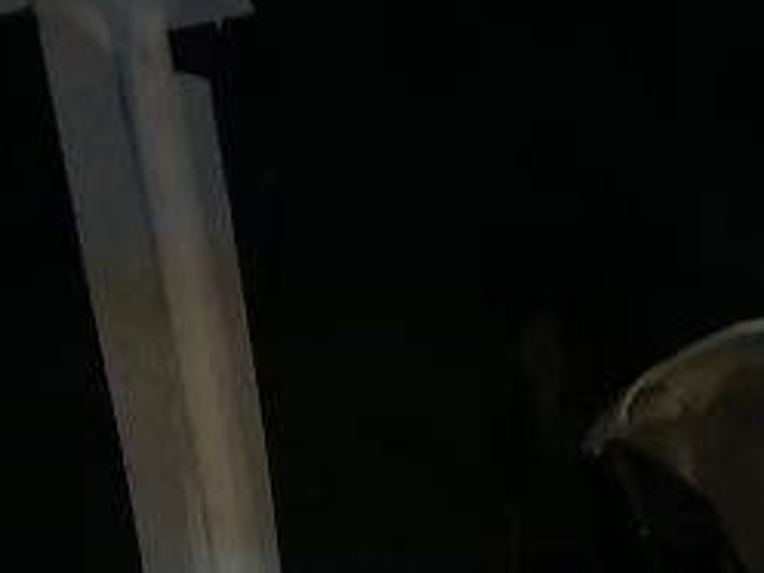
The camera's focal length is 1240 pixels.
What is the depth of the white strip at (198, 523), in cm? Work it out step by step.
Real size ≈ 6.4 cm
Opposite edges: (137, 535), (273, 509)
Apparent size = √((273 − 137)² + (535 − 509)²) = 138 px
Distance from the camera = focal length × real size ÷ apparent size = 1240 × 6.4 ÷ 138 = 57.5 cm
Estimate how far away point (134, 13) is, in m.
0.56
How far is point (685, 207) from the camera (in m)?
0.58
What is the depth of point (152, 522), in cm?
57.3
